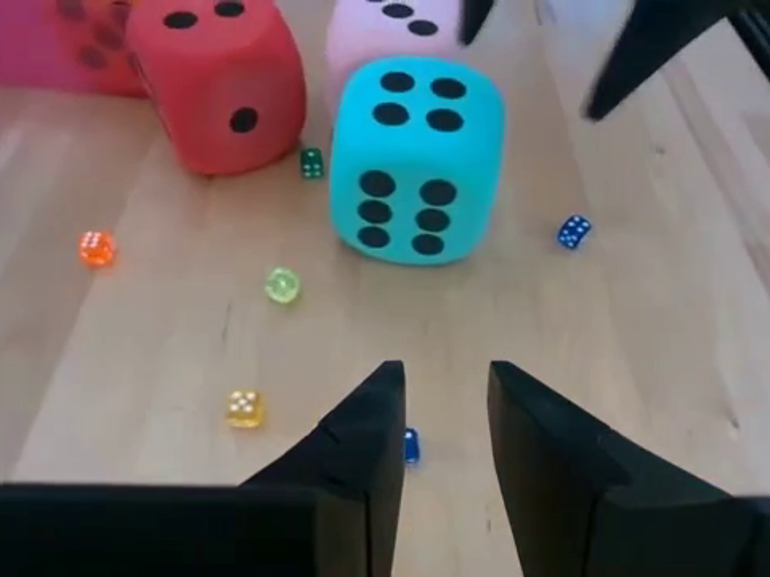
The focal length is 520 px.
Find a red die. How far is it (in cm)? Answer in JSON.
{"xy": [215, 50], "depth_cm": 27.8}
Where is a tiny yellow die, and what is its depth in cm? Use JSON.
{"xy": [244, 401], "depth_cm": 23.8}
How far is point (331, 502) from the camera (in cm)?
3.9
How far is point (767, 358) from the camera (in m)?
0.28
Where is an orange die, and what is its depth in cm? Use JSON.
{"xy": [97, 247], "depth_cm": 27.6}
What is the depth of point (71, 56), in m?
0.35
